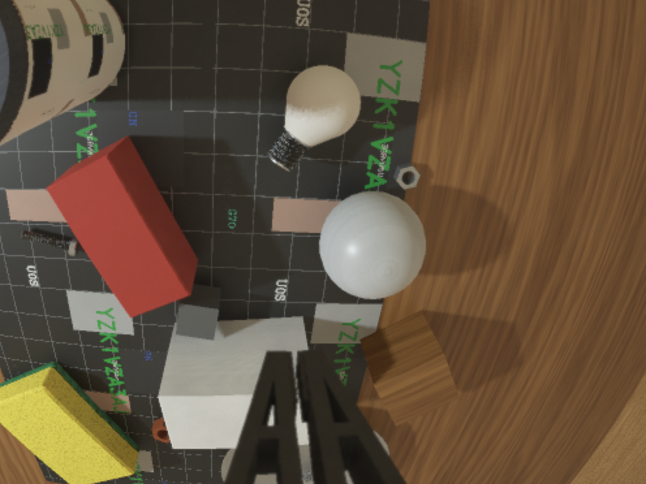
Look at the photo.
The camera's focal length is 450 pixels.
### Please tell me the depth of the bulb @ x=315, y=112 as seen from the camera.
0.205 m

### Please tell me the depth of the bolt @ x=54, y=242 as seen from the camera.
0.240 m

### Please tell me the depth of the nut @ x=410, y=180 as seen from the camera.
0.263 m

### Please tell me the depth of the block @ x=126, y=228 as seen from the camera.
0.210 m

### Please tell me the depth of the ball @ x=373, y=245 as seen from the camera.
0.219 m

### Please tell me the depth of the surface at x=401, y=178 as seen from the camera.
0.265 m

